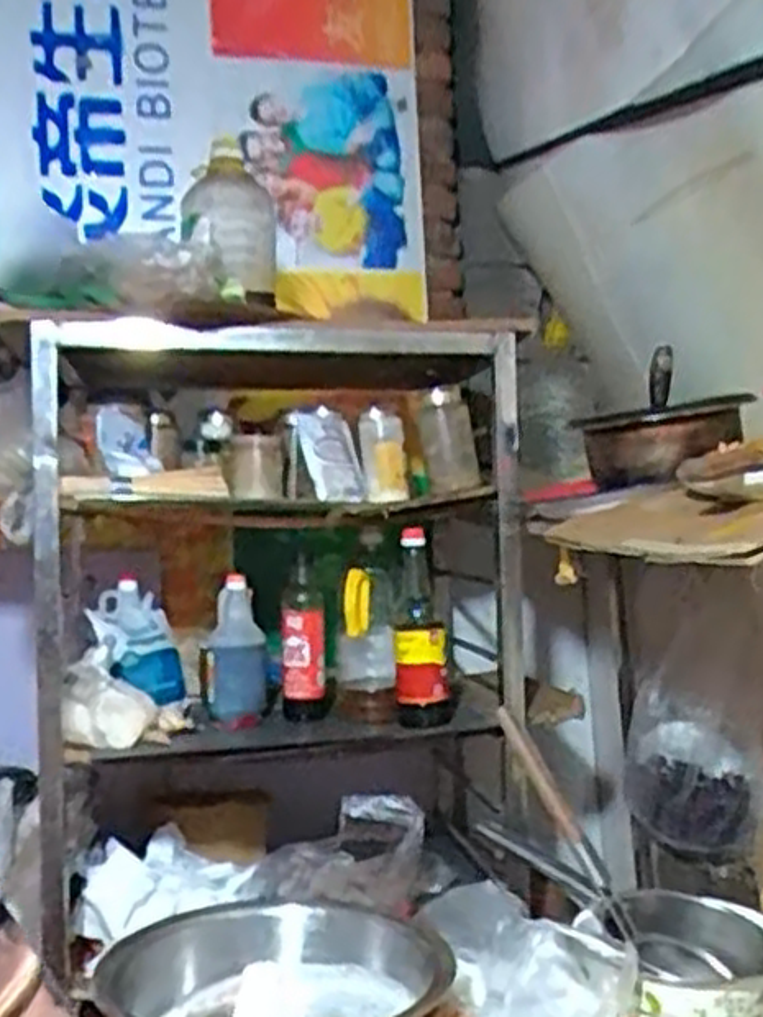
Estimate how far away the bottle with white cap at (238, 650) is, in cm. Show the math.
Edge pixels: (234, 572), (234, 727)
Actual span ≈ 22.9 cm
Apparent span = 727 - 572 = 155 px
Focal length ≈ 1060 px
Distance from the camera = focal length * actual span / apparent span = 1060 * 22.9 / 155 = 156.6 cm
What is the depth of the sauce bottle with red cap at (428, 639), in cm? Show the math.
Edge pixels: (408, 526), (428, 727)
Actual span ≈ 29.3 cm
Apparent span = sqrt((428 - 408)^2 + (727 - 526)^2) = 202 px
Distance from the camera = focal length * actual span / apparent span = 1060 * 29.3 / 202 = 153.8 cm
